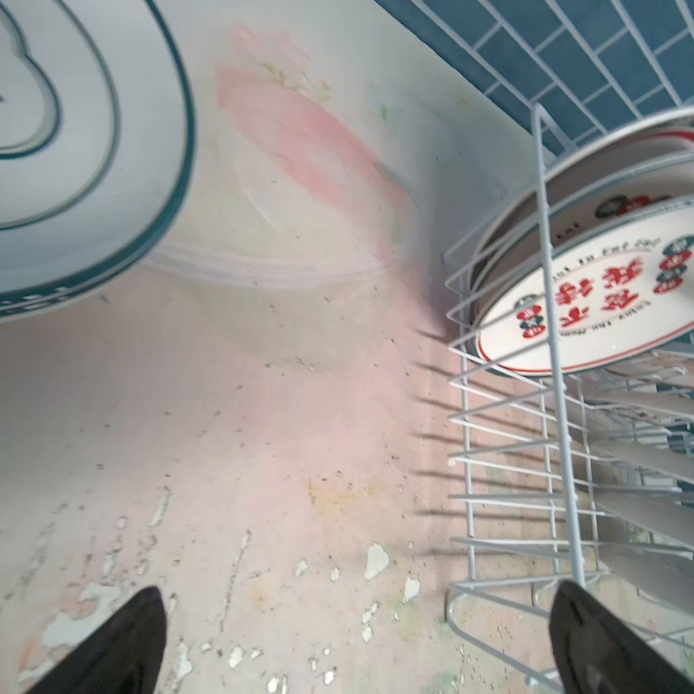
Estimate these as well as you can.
the small plate @ column 685, row 365 lateral displacement from the gripper axis ... Right 30.1 cm
the small plate @ column 685, row 365 forward separation from the fingertips along the gripper's pointing direction ... 25.6 cm
